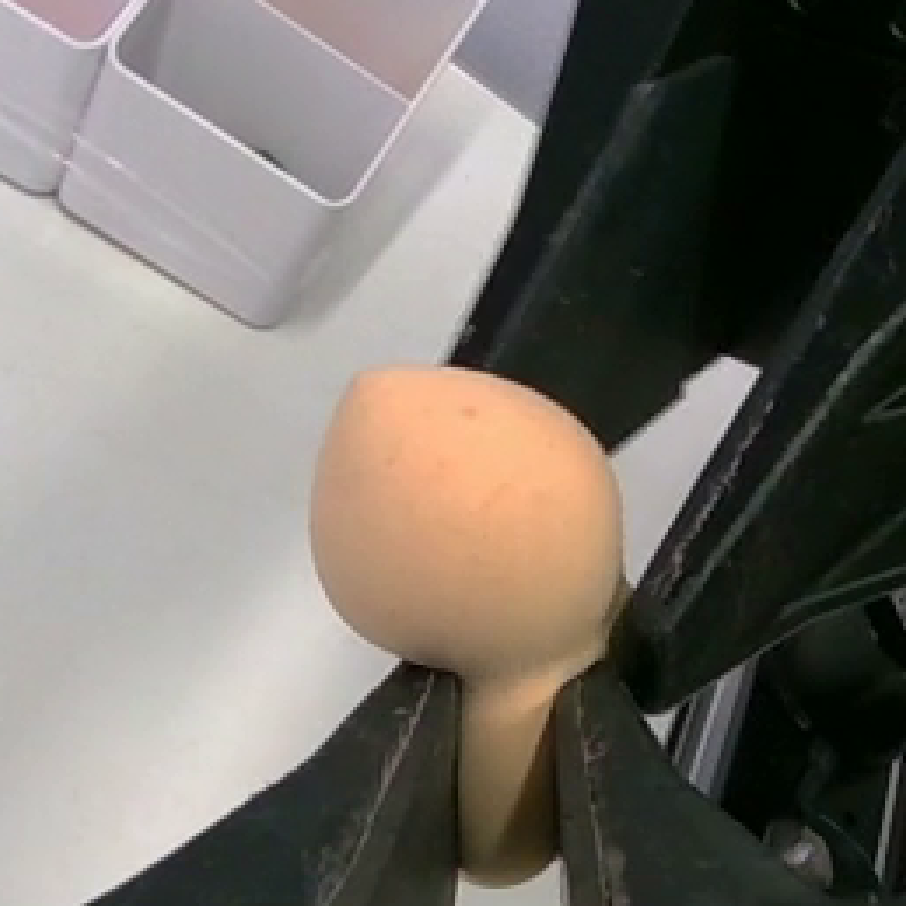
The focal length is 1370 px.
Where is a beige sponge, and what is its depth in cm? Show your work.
Pixel: (463, 494)
Opposite edges: (466, 372), (466, 872)
Apparent size = 872 − 372 = 500 px
Real size ≈ 4.9 cm
Depth = focal length × real size ÷ apparent size = 1370 × 4.9 ÷ 500 = 13.4 cm
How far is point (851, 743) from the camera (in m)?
0.515
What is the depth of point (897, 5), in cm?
16.5
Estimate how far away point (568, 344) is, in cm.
15.3
